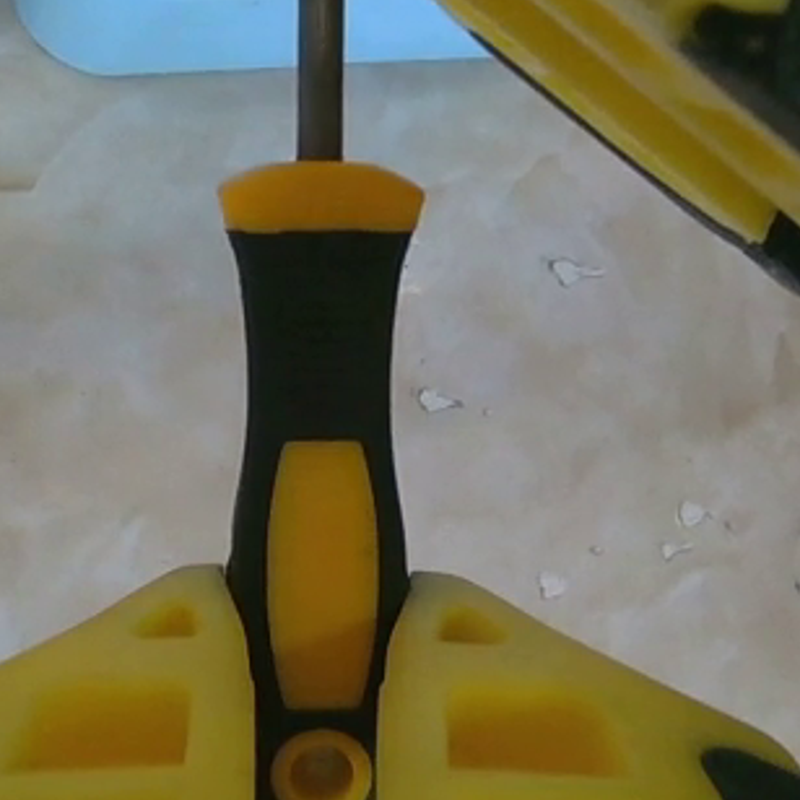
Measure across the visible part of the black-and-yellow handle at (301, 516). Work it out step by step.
Real span ≈ 1.3 cm
Edge pixels: (235, 516), (398, 516)
Span in the image = 398 - 235 = 163 px
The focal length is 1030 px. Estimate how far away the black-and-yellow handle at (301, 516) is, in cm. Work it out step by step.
Distance from the camera = focal length * real span / span in the image = 1030 * 1.3 / 163 = 8.2 cm
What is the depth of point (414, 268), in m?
0.244
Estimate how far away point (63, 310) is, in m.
0.211
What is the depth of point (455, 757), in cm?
6.5
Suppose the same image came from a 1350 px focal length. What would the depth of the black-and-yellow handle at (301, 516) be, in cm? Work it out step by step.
Distance from the camera = focal length * real span / span in the image = 1350 * 1.3 / 163 = 10.8 cm
